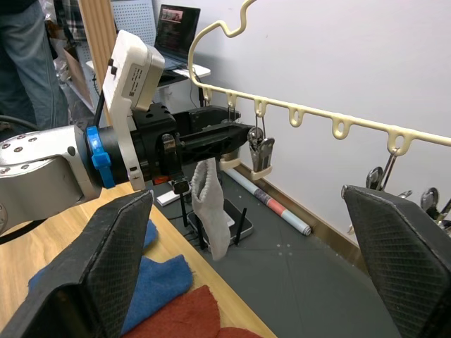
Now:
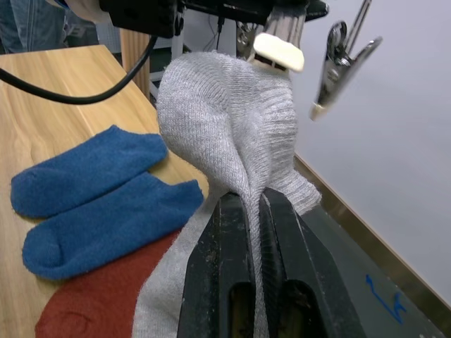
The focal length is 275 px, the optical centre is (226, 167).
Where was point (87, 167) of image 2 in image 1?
hidden
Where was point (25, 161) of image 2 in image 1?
[39, 262]
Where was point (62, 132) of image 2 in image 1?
[68, 230]
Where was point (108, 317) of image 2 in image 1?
out of view
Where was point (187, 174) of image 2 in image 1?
[175, 250]
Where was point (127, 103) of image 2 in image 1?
[121, 194]
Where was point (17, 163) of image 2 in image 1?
[33, 265]
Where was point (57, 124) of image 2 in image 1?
[64, 224]
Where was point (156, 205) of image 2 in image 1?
[149, 284]
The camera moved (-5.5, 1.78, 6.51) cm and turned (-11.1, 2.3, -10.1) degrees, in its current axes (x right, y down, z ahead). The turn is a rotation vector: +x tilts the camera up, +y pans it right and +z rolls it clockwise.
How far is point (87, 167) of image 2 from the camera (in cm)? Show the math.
In image 1: hidden, so can't triangulate
Depth ~ 31.7 cm
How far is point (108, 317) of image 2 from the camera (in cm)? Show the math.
In image 1: out of view, so can't triangulate
Depth ~ 21.4 cm
